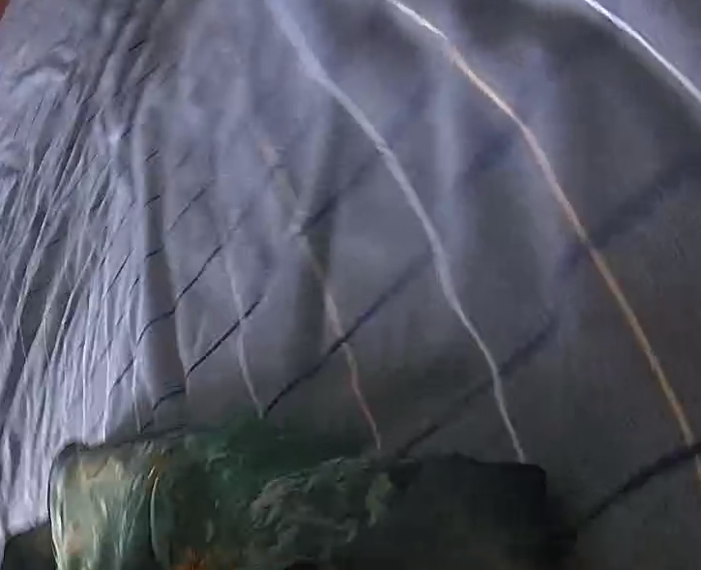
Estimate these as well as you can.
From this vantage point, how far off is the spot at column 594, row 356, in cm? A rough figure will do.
13 cm.
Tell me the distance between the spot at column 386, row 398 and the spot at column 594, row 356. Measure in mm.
73 mm.
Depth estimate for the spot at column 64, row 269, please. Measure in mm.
578 mm.
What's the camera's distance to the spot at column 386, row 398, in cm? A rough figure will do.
18 cm.
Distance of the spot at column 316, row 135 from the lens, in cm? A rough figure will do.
27 cm.
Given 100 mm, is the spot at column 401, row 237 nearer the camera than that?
No.
